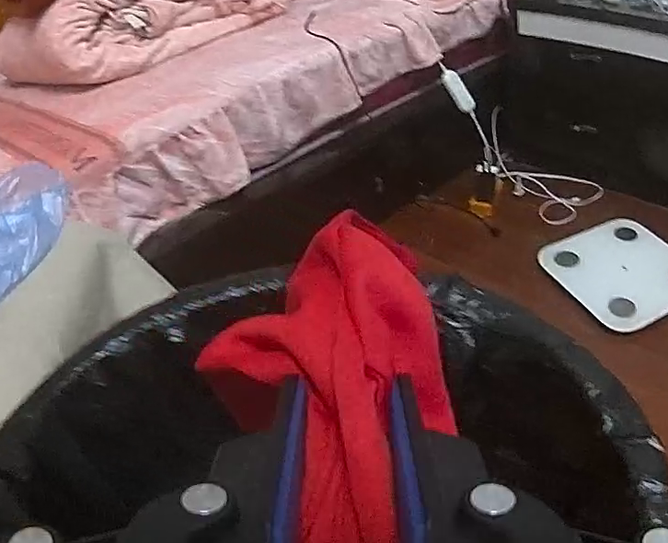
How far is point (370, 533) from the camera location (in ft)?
0.307

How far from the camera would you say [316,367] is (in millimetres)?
122

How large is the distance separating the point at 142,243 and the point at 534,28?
1020 millimetres

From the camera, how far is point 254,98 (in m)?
1.001

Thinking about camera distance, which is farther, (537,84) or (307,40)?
(537,84)

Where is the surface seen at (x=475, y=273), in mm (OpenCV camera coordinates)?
(290, 5, 1137)

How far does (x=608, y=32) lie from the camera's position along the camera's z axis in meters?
1.080

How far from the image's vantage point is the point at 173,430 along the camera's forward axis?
33.0cm

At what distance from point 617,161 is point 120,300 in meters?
1.214

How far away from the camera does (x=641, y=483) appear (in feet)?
0.646

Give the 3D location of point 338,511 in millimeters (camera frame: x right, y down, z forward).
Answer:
(1, 45, 100)

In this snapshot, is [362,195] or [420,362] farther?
[362,195]

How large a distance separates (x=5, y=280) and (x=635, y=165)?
1.379 meters

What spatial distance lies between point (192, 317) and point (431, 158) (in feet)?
3.685

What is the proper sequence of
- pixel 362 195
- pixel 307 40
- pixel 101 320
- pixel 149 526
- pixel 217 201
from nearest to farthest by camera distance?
pixel 149 526
pixel 101 320
pixel 217 201
pixel 307 40
pixel 362 195

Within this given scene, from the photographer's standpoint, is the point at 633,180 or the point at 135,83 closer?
the point at 135,83

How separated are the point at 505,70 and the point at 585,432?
1.307m

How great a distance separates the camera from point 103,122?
0.916 meters

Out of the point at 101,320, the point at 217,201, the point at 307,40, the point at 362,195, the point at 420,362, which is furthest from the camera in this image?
the point at 362,195

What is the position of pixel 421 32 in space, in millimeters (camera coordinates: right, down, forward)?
(205, -559, 1230)

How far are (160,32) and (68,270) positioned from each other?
890 millimetres

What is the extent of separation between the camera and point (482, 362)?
291mm

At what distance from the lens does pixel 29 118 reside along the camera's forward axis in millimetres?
1023
